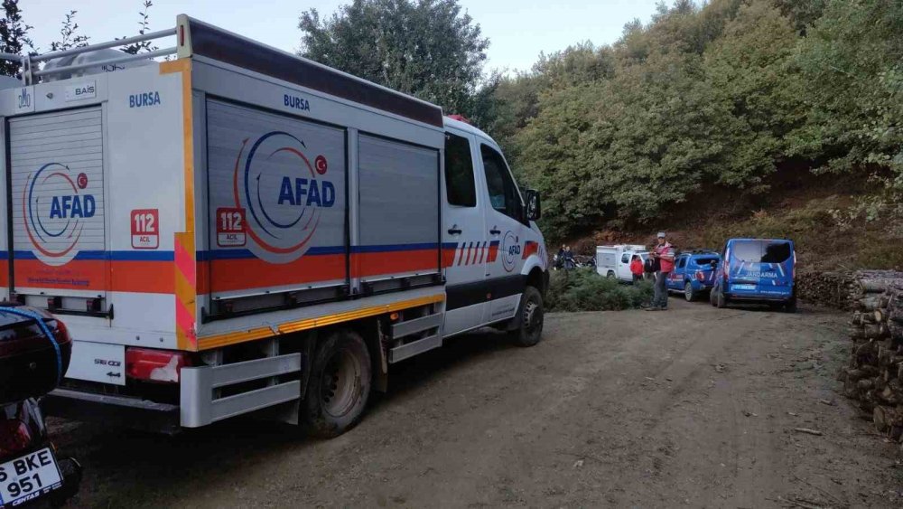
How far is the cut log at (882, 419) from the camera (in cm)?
503.9
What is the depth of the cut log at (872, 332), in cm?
560.2
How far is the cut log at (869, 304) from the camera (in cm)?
589.8
